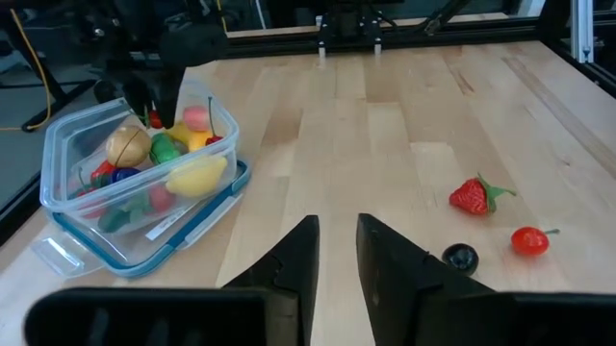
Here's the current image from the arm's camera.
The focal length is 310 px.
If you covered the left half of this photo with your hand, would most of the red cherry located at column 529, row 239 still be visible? Yes.
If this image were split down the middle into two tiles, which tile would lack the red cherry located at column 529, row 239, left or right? Left.
